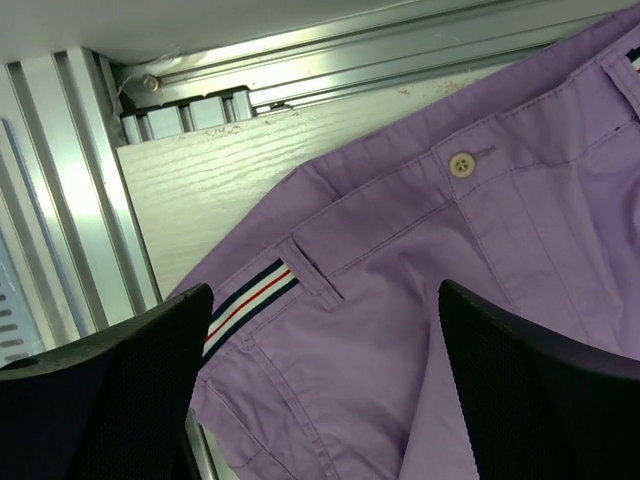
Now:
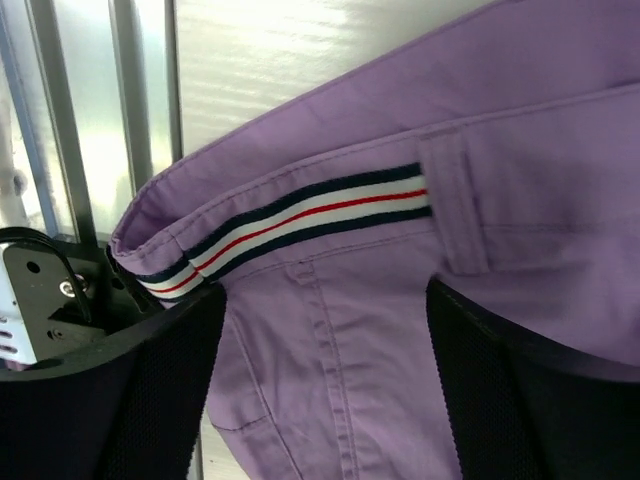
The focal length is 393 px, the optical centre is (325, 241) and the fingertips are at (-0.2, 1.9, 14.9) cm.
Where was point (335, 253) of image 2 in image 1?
[262, 326]
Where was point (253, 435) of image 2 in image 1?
[256, 465]
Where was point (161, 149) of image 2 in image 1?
[150, 300]
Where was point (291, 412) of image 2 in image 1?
[277, 441]
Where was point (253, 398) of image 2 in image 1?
[249, 441]
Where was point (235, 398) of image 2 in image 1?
[237, 444]
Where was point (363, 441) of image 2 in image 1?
[328, 439]
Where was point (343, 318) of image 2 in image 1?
[284, 364]
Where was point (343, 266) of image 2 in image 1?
[270, 331]
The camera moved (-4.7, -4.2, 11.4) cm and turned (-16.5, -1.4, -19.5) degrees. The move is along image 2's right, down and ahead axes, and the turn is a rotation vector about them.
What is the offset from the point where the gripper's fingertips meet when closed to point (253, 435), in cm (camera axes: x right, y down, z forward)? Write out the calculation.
Match in image 1: (256, 465)
Lens distortion: small
Without the rotation = (256, 465) rotated by (16.5, 1.4, 19.5) degrees = (227, 305)
Parallax in y = 305 - 435 = -130 px
Pixels from centre = 305 - 241 = 64 px
Depth = (focal length * move down - pixels from centre * move ahead) / parallax = (393 * (-4.2) - 64 * 11.4) / (-130) = (-1650.6 - 729.6) / (-130) = -2380.2 / (-130) = 18.3 cm
Right of the camera = (x - centre x) * depth / focal length = (253 - 325) * 18.3 / 393 = -3.4 cm
Down from the camera = (y - centre y) * depth / focal length = (435 - 241) * 18.3 / 393 = 9.0 cm
From the fingertips = (right, down, depth) - fingertips = (-3.4, 9.0, 18.3) - (-0.2, 1.9, 14.9) = (-3.2, 7.1, 3.4) cm
If I closed now, would that point be between the fingertips? no
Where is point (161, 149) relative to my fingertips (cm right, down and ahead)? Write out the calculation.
Match in image 1: (150, 300)
Lens distortion: small
Without the rotation = (150, 300) rotated by (16.5, 1.4, 19.5) degrees = (168, 127)
Parallax in y = 127 - 149 = -22 px
Pixels from centre = 127 - 241 = -114 px
Depth = (focal length * move down - pixels from centre * move ahead) / parallax = (393 * (-4.2) - (-114) * 11.4) / (-22) = (-1650.6 - (-1299.6)) / (-22) = -351 / (-22) = 16.0 cm
Right of the camera = (x - centre x) * depth / focal length = (161 - 325) * 16.0 / 393 = -6.7 cm
Down from the camera = (y - centre y) * depth / focal length = (149 - 241) * 16.0 / 393 = -3.7 cm
From the fingertips = (right, down, depth) - fingertips = (-6.7, -3.7, 16.0) - (-0.2, 1.9, 14.9) = (-6.5, -5.6, 1.1) cm
If I closed now, would that point be between the fingertips? no
